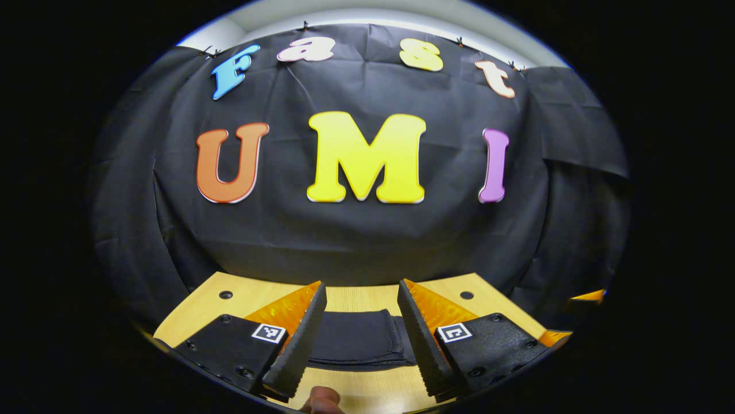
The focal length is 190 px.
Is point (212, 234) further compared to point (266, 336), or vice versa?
point (212, 234)

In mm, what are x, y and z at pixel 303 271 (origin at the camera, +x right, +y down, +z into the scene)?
(-204, 223, 539)

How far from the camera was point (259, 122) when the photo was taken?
41.5 cm

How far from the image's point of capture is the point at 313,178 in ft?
1.538

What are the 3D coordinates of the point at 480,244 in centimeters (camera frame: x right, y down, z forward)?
(42.3, 14.5, 58.4)

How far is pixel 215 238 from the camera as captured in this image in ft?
1.539

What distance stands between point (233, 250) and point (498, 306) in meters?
0.897

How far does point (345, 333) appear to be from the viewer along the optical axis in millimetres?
336

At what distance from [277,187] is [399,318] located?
515 millimetres

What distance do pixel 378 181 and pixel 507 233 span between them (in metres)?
0.595

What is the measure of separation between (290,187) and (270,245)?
0.702 ft

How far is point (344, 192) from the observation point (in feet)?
1.581

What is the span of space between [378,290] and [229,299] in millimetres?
513

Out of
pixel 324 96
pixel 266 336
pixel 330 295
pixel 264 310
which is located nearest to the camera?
pixel 266 336

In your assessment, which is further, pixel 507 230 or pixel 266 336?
pixel 507 230

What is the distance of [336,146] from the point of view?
0.452 m

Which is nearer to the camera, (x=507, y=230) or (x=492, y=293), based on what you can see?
(x=492, y=293)

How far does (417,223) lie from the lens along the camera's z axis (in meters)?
0.520

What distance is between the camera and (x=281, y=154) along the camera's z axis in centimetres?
44.6

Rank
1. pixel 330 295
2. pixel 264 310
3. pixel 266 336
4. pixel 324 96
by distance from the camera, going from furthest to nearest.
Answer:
1. pixel 330 295
2. pixel 324 96
3. pixel 264 310
4. pixel 266 336

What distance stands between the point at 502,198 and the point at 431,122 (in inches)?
15.74

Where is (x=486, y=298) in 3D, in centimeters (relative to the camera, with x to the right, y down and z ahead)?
(39.4, 33.1, 44.5)

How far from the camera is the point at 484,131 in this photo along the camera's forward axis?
0.482 metres
